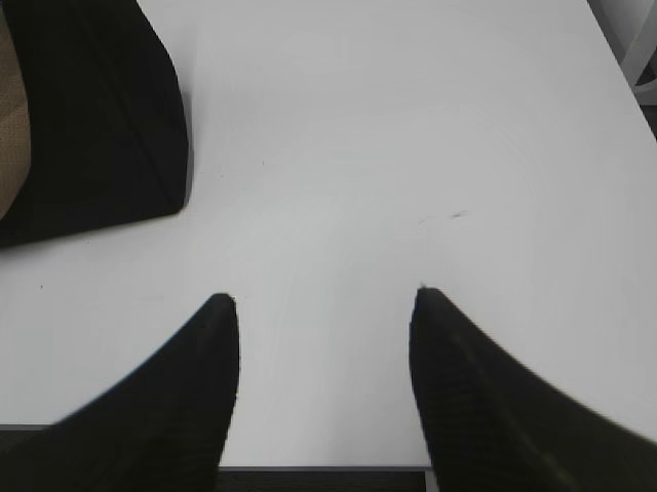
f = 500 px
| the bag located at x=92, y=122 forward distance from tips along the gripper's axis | 21.9 centimeters |
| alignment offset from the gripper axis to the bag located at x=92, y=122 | 14.1 centimeters left and 0.2 centimeters up |
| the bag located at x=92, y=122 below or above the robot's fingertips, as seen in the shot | above |
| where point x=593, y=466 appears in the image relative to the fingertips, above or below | below |
